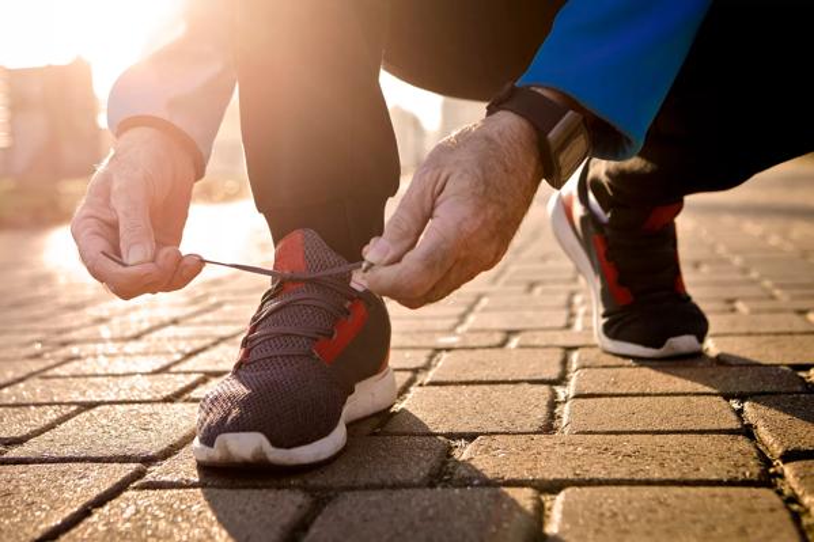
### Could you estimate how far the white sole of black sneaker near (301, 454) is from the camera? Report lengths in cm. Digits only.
93.7

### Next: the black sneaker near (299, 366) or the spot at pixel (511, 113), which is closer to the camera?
spot at pixel (511, 113)

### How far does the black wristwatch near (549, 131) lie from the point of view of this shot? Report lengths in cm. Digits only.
84.3

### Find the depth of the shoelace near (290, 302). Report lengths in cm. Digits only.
101.5

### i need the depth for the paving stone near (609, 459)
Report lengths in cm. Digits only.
93.8

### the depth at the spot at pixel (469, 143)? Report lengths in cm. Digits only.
82.9

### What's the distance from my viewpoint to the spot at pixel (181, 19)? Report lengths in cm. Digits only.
112.2

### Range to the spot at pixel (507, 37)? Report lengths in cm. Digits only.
117.7

